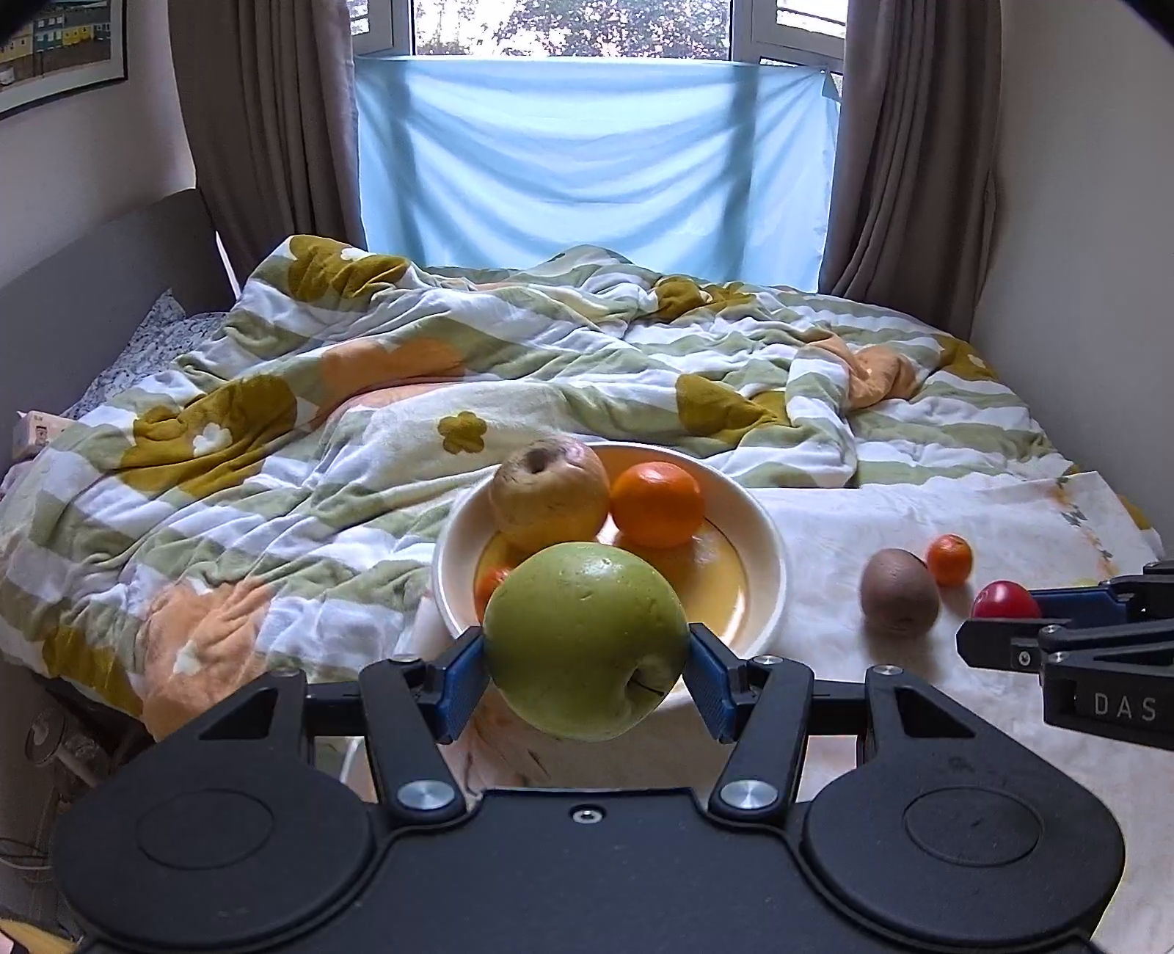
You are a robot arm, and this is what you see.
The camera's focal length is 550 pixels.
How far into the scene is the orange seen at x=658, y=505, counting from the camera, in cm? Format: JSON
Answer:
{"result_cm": 30.9}
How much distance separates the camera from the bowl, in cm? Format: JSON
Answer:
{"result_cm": 33.2}
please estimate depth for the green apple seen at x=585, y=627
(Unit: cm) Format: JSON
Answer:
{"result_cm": 11.8}
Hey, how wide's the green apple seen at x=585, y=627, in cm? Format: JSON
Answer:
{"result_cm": 4.8}
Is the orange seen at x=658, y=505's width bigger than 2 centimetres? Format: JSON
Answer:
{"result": true}
